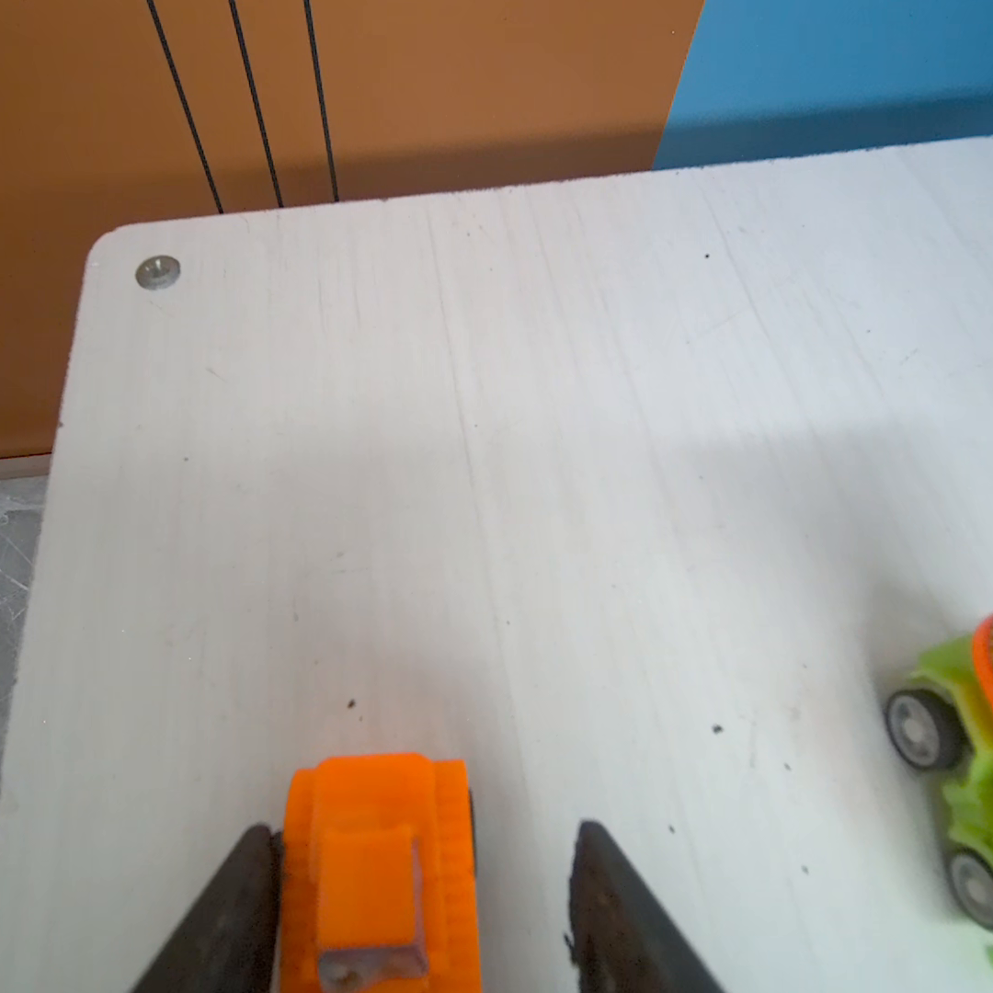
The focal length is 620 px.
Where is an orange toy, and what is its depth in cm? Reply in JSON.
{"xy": [382, 963], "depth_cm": 7.4}
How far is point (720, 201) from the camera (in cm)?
17.6
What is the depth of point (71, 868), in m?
0.11
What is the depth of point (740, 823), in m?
0.11
